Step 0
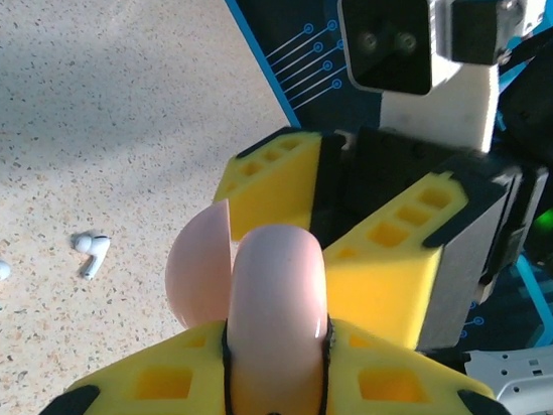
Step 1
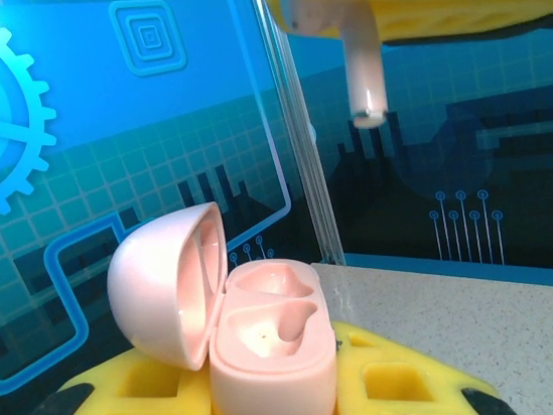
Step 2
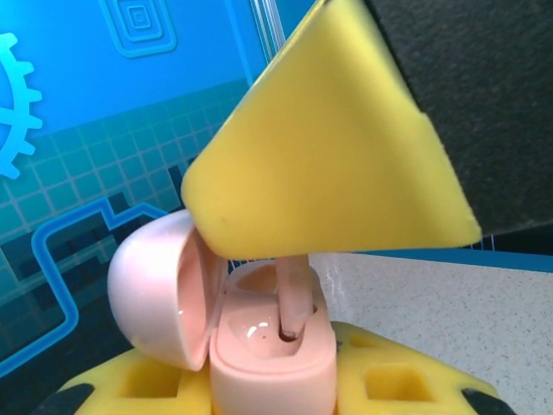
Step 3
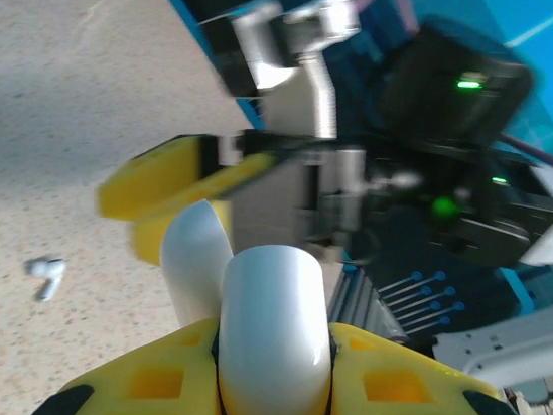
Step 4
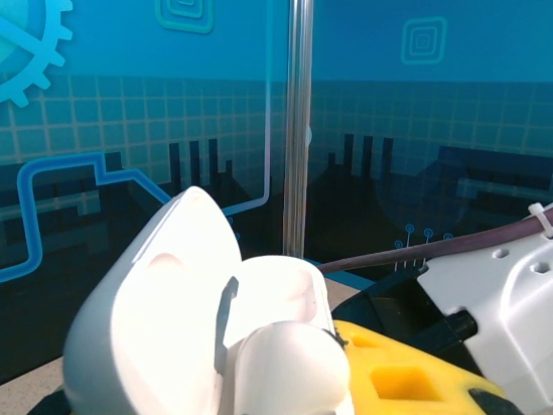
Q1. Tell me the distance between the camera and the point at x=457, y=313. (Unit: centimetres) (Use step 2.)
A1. 57.4 cm

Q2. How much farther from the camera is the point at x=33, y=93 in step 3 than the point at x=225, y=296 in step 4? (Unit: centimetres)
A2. 27.6 cm

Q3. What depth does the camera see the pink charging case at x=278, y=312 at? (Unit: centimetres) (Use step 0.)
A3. 7.4 cm

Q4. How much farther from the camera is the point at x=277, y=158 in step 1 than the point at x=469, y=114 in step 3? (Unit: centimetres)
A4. 62.6 cm

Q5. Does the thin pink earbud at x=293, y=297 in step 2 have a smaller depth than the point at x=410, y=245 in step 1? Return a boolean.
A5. true

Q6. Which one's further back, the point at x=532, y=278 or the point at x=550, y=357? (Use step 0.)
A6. the point at x=532, y=278

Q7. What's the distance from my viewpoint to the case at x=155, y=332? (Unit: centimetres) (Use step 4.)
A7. 5.7 cm

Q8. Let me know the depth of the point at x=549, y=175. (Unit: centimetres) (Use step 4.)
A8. 60.4 cm

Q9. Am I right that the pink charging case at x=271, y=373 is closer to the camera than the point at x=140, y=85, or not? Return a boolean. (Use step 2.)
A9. true

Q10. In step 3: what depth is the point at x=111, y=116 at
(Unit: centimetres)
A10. 42.6 cm

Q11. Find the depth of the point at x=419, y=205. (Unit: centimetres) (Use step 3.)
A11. 26.4 cm

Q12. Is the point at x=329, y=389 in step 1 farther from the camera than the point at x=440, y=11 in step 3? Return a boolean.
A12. false

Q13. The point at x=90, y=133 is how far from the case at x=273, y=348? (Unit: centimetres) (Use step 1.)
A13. 57.5 cm

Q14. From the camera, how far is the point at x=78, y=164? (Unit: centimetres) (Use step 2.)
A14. 54.7 cm

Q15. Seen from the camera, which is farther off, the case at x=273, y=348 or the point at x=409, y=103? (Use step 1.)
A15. the point at x=409, y=103

